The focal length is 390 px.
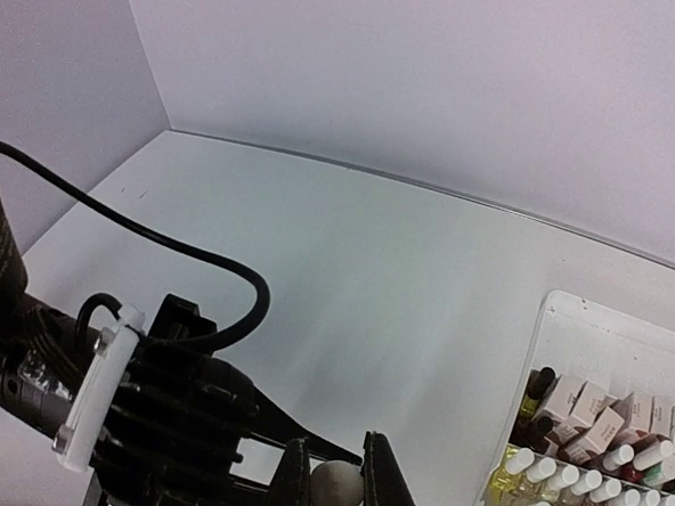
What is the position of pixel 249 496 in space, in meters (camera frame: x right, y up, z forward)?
(-0.034, -0.094, 0.129)

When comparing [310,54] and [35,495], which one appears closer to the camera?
[35,495]

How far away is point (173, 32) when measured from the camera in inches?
24.56

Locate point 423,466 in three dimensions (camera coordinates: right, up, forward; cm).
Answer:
(7.9, -19.5, 31.6)

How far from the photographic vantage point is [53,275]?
1.749 ft

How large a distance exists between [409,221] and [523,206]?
183 millimetres

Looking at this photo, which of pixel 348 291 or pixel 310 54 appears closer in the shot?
pixel 348 291

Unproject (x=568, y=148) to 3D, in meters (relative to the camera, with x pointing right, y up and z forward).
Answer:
(0.302, 0.137, 0.441)

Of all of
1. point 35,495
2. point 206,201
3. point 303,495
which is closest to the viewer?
point 303,495

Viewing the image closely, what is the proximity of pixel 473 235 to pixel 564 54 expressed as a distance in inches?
10.35

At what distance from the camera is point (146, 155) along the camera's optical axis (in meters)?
0.744

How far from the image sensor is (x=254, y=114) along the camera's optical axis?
2.253 ft

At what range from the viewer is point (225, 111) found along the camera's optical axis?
720mm

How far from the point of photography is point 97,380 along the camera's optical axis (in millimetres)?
71

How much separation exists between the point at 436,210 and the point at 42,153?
70.8 centimetres

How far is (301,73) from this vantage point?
1.878 ft

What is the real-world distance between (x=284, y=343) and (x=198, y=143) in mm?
511

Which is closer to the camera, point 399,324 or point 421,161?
point 399,324

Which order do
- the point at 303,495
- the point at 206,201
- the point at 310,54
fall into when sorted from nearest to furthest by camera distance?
the point at 303,495
the point at 310,54
the point at 206,201

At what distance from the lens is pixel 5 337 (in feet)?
0.376

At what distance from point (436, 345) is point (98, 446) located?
1.232 feet

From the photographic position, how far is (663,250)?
44.8cm

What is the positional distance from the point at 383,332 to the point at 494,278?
0.505 feet
